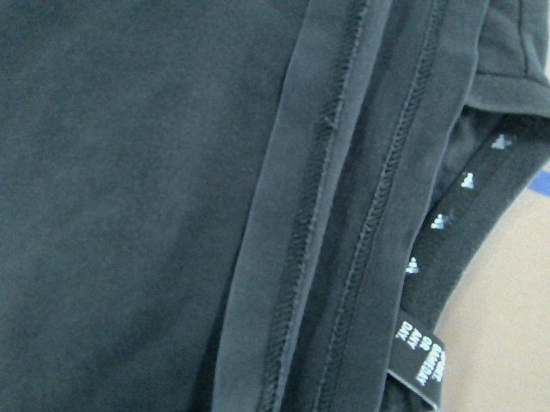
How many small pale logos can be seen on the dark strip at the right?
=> Four small pale logos can be seen on the strip.
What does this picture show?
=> It shows a close-up of a dark garment with stitched seams, a strip with small repeated pale logos and a small tag with white lettering, lying on a light surface.
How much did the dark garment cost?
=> The photo doesn't show the price, so I can't tell.
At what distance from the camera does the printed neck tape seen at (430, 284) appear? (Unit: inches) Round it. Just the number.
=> 6
